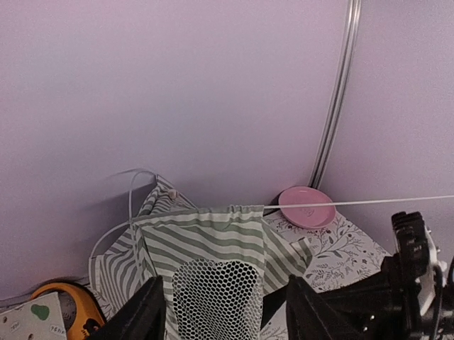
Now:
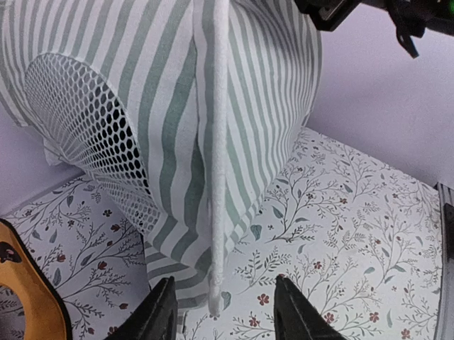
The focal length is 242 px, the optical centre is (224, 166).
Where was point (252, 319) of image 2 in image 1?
out of view
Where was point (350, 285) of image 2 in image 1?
out of view
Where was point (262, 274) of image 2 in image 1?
out of view
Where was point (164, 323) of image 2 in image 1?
on the gripper
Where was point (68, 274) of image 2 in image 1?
out of view
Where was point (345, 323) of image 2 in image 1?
out of view
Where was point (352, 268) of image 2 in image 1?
out of view
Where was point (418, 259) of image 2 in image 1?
out of view
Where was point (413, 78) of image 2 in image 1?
out of view
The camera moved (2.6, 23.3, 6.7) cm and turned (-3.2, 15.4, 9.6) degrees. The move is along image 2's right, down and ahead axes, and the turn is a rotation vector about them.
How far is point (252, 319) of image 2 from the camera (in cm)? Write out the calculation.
In image 1: out of view, so can't triangulate
Estimated depth ≈ 26.3 cm
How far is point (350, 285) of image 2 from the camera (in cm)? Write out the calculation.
In image 1: out of view, so can't triangulate
Estimated depth ≈ 30.1 cm
